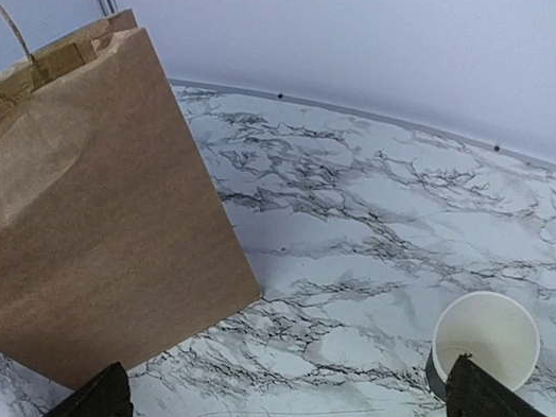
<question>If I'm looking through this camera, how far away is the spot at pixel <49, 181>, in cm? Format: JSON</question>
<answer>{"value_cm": 20.2}</answer>
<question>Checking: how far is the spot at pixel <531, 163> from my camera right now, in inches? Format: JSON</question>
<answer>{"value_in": 18.4}</answer>
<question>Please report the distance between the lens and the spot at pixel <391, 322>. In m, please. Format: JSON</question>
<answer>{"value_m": 0.365}</answer>
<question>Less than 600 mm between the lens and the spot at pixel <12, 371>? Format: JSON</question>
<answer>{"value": true}</answer>
